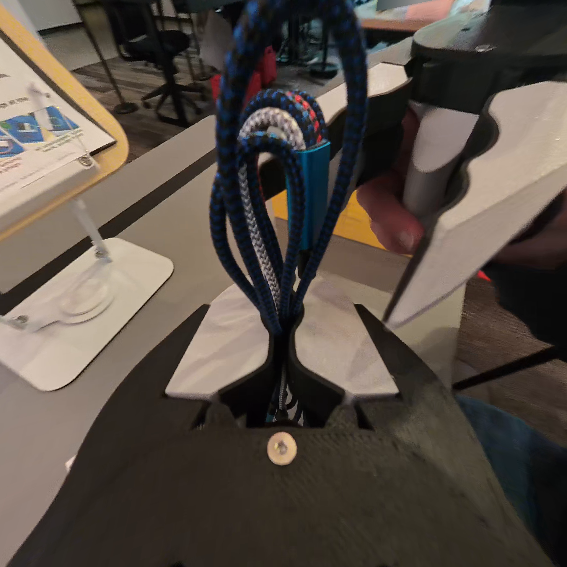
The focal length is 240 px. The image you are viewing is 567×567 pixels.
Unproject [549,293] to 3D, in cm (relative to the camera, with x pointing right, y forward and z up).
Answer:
(23.6, 21.1, -0.9)

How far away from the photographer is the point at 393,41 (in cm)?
121.0

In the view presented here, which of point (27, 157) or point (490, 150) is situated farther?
point (27, 157)

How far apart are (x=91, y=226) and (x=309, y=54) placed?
451.8 cm

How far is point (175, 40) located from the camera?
2.095 metres

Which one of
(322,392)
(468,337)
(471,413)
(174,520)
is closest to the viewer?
(174,520)

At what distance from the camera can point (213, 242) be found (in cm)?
6.5

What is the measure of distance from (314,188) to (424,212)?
0.104 meters

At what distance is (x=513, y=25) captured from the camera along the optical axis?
9.8cm

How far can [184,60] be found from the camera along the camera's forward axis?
11.582 feet

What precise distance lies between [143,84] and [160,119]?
4.140 feet

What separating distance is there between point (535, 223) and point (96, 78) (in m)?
4.809

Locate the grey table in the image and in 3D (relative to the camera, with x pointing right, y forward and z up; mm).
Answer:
[183, 216], at (-196, 467, 133)

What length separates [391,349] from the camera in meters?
0.075

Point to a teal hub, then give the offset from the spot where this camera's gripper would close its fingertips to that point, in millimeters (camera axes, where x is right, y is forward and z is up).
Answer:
(316, 196), offset (9, -76, 14)

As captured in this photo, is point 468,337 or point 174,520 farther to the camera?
point 468,337

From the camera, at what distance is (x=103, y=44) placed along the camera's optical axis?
152.56 inches

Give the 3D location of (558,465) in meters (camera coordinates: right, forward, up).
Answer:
(0.299, 0.259, -0.198)

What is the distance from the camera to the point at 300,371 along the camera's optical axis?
0.226ft
